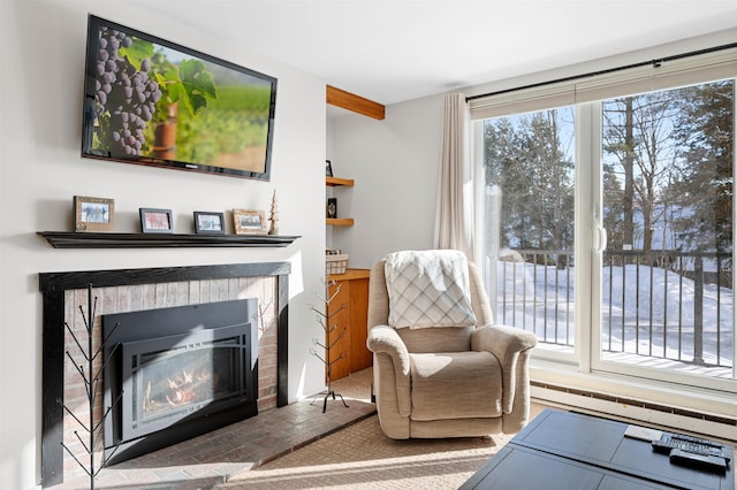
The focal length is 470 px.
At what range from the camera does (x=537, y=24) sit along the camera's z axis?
106 inches

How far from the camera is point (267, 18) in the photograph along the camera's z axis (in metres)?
2.62

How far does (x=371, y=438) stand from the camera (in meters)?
2.73

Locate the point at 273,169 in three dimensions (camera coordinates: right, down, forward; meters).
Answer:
(-0.64, -0.51, 3.17)

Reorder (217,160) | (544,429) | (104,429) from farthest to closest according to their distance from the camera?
(217,160), (104,429), (544,429)

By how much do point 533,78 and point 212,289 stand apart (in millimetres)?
2675

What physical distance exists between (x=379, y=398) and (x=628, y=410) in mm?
1618

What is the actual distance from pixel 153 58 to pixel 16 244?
1083mm

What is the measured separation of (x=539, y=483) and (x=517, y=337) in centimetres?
119

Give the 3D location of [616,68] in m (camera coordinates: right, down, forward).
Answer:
(1.62, -1.15, 3.08)

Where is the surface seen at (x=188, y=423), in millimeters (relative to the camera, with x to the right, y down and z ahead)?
(-1013, 1007, 2662)

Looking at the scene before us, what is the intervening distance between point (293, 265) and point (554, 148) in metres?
2.07

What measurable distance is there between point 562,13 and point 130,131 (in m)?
2.34

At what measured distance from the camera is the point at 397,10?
2520mm

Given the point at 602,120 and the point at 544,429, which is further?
the point at 602,120

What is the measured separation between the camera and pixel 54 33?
2.16 meters

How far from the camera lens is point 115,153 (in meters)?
2.30

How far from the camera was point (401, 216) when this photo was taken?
4152mm

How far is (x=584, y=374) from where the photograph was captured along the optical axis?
323 cm

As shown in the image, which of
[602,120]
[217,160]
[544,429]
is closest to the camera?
[544,429]

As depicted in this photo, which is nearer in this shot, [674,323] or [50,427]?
[50,427]

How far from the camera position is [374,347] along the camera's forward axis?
2531 millimetres

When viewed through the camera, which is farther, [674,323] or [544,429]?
[674,323]
